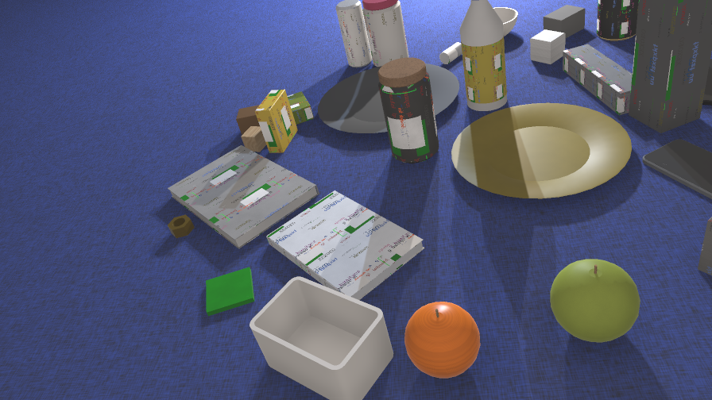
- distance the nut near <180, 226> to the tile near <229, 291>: 18 centimetres
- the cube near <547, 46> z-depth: 105 centimetres
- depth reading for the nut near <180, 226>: 87 centimetres
